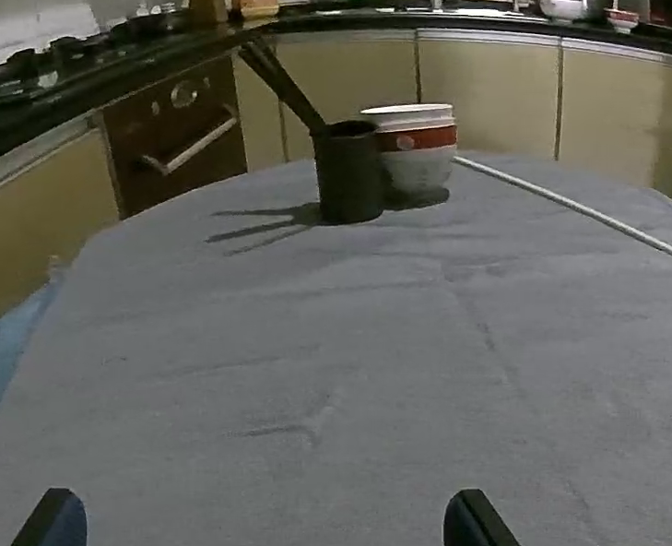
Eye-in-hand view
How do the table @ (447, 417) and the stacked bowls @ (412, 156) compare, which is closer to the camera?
The table.
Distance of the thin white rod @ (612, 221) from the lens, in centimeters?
Approx. 64.2 centimeters.
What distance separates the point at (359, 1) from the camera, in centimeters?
Approx. 205.4 centimeters.
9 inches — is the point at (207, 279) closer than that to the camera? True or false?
False.
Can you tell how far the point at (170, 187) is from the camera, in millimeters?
Approx. 1025 millimeters.
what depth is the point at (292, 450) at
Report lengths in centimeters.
Approx. 34.6 centimeters.
